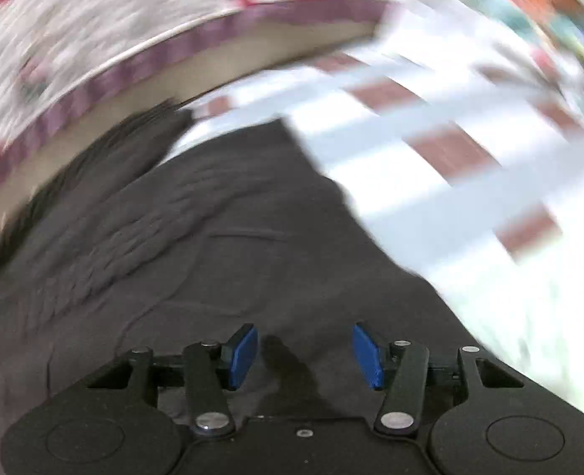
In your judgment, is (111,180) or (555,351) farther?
(111,180)

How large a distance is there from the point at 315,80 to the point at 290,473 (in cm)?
46.6

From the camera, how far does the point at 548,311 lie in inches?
6.06

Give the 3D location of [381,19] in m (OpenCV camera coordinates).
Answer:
(0.163, -0.417, 0.474)

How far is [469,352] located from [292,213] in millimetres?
178

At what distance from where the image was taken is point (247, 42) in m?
0.457

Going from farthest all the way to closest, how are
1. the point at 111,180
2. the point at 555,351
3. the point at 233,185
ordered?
the point at 111,180 > the point at 233,185 > the point at 555,351

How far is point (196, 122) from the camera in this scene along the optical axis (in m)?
0.427

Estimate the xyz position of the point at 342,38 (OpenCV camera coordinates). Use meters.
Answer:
(0.089, -0.373, 0.494)

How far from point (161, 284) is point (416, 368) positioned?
0.658 ft

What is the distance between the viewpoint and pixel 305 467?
0.044 metres

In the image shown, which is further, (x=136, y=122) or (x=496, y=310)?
(x=136, y=122)

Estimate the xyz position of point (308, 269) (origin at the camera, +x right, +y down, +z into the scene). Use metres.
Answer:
(0.011, 0.021, 0.210)

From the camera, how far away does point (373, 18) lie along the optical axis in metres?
0.471

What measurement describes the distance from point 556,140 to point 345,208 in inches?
10.78

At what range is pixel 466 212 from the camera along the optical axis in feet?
0.738

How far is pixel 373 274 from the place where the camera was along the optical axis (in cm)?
19.6

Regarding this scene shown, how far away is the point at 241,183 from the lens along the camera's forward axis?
0.270 m

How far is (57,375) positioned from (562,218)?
452mm

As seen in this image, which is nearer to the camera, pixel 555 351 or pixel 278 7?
pixel 555 351

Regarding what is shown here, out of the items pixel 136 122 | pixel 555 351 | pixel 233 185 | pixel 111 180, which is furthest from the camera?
pixel 136 122

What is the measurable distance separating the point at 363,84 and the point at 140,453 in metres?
0.441

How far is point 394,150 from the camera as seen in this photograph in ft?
0.942
